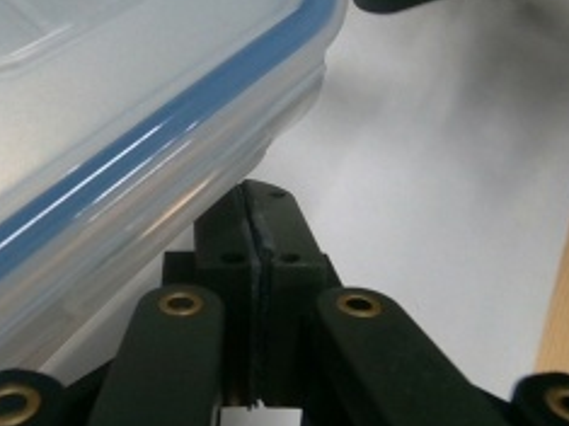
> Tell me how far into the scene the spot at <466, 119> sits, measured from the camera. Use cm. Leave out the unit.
20.9
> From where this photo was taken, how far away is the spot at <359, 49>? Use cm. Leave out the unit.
20.8
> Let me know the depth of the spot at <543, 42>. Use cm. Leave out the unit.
25.6
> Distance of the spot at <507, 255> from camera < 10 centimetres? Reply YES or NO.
NO
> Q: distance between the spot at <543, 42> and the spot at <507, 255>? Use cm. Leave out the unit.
12.5
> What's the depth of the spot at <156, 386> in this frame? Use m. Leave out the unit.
0.060
